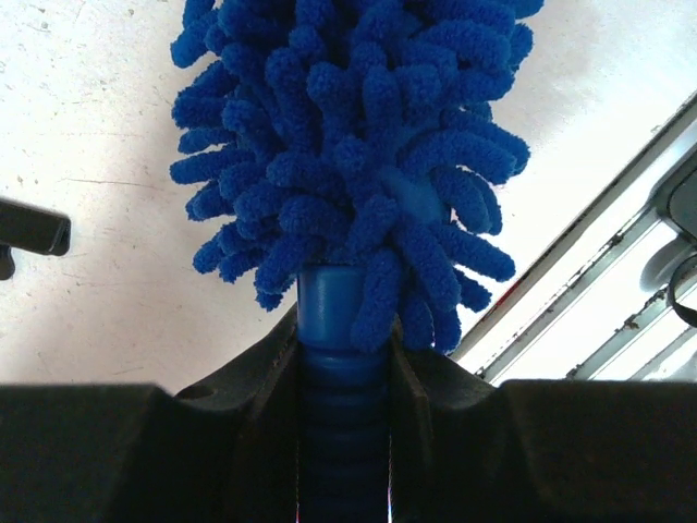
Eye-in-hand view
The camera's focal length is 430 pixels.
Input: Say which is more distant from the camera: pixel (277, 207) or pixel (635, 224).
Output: pixel (635, 224)
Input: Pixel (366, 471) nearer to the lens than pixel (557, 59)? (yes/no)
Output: yes
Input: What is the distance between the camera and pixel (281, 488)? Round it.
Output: about 8 cm
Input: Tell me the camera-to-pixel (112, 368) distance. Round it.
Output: about 23 cm
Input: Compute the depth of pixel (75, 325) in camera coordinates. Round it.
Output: about 23 cm
